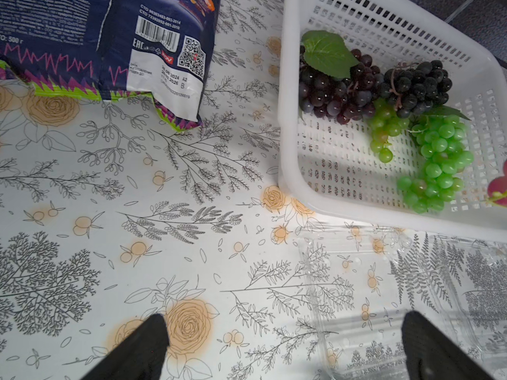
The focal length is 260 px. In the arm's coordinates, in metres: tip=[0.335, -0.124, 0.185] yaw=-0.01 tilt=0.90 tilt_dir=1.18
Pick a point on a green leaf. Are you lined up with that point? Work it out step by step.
Green leaf: at (327, 55)
Where the gripper would land if lowered straight down: (204, 295)
Offset right in the image ≈ 0.106 m
Offset up in the image ≈ 0.243 m
Image right, in the arm's axes = (cos(yaw), sin(yaw)) = (cos(-0.01), sin(-0.01)) = (1.000, -0.010)
Image up, in the arm's axes = (-sin(yaw), cos(yaw)) = (0.010, 1.000)
Move = offset right * image right + offset up * image up = 0.106 * (1.000, -0.010) + 0.243 * (0.010, 1.000) = (0.108, 0.242) m
New position = tip + move = (0.335, -0.124) + (0.108, 0.242) = (0.443, 0.118) m
Length of the move = sqrt(0.108^2 + 0.242^2) = 0.265 m
Lined up (within 0.02 m)? 0.265 >= 0.02, so no
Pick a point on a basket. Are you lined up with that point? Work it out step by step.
Basket: at (332, 173)
Where the gripper would land if lowered straight down: (204, 295)
Offset right in the image ≈ 0.146 m
Offset up in the image ≈ 0.131 m
Image right, in the arm's axes = (cos(yaw), sin(yaw)) = (cos(-0.01), sin(-0.01)) = (1.000, -0.010)
Image up, in the arm's axes = (-sin(yaw), cos(yaw)) = (0.010, 1.000)
Move = offset right * image right + offset up * image up = 0.146 * (1.000, -0.010) + 0.131 * (0.010, 1.000) = (0.147, 0.130) m
New position = tip + move = (0.335, -0.124) + (0.147, 0.130) = (0.482, 0.006) m
Length of the move = sqrt(0.147^2 + 0.130^2) = 0.196 m
Lined up (within 0.02 m)? 0.196 >= 0.02, so no
